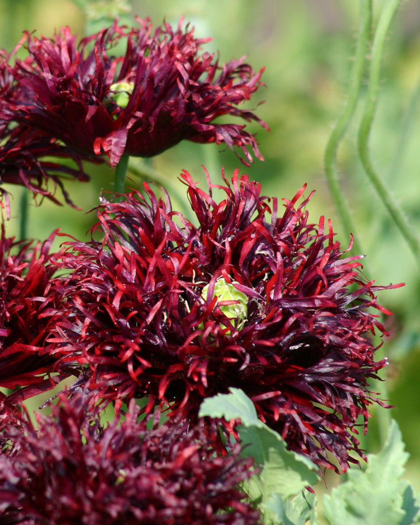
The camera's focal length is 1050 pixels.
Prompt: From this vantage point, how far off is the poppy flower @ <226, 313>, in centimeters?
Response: Around 31.7 centimeters.

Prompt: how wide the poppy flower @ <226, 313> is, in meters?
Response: Close to 0.100 meters.

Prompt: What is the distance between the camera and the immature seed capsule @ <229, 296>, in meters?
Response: Roughly 0.317 meters.

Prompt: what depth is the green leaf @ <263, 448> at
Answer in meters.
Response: About 0.278 meters.

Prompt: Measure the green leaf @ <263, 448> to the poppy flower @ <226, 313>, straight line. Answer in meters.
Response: ~0.053 meters

